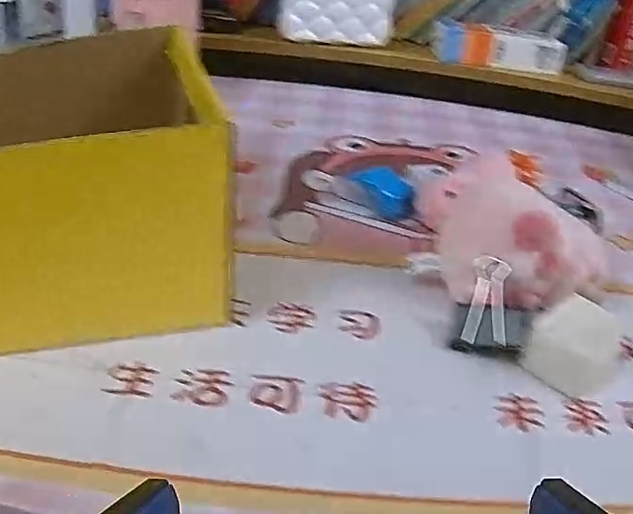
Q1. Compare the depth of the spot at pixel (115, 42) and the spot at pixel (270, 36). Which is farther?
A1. the spot at pixel (270, 36)

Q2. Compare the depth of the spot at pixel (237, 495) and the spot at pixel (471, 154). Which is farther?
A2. the spot at pixel (471, 154)

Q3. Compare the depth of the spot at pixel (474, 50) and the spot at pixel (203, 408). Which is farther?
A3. the spot at pixel (474, 50)

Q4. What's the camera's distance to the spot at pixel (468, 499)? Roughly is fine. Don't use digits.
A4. twenty-nine centimetres

